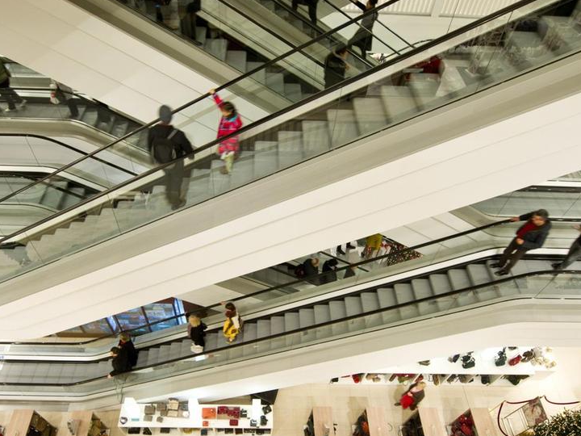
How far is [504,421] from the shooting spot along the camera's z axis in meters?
9.56

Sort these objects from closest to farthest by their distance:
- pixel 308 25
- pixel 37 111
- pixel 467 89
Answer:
pixel 467 89 → pixel 308 25 → pixel 37 111

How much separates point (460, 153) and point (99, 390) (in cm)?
793

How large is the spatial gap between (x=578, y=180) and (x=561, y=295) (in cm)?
266

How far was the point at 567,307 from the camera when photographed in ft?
22.4

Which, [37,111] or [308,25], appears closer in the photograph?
[308,25]

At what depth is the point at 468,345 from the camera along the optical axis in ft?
23.8

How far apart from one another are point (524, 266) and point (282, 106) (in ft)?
14.3

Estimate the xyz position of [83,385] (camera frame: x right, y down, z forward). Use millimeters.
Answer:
(-4145, 3344, 9142)

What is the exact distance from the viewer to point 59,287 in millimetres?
6165

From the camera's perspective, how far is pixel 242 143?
5.33 meters

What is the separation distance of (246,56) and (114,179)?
2.63 meters

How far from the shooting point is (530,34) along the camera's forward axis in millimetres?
4559

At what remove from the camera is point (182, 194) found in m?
5.62

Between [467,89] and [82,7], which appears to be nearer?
[467,89]

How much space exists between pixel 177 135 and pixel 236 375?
4.33 meters

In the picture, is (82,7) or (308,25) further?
(308,25)

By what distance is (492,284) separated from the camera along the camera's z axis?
6662mm

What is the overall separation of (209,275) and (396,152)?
285 centimetres

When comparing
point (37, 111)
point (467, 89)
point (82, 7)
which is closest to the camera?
point (467, 89)

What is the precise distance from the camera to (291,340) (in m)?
7.72

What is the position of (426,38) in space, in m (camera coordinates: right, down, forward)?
(3.39, -4.51, 12.27)

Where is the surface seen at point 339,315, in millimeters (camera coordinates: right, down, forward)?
(798, 1628, 7894)
